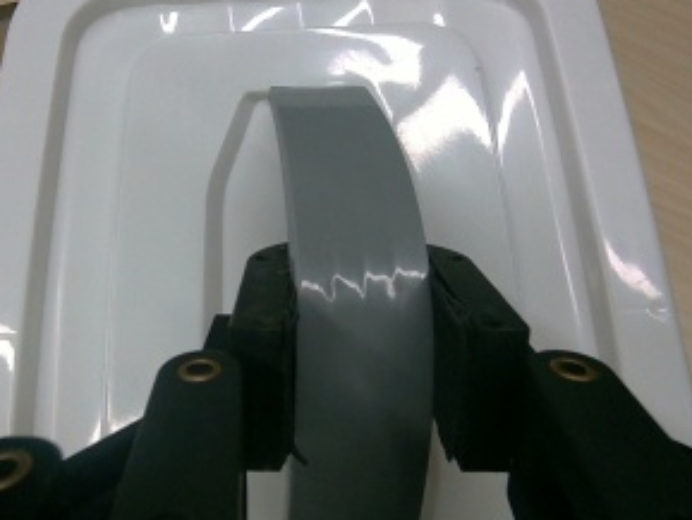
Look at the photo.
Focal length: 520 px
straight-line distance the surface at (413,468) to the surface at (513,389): 2.3 centimetres
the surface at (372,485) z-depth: 8.8 centimetres
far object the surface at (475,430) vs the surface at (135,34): The surface at (135,34)
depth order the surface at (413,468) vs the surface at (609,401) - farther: The surface at (413,468)
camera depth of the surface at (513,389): 7.9 centimetres
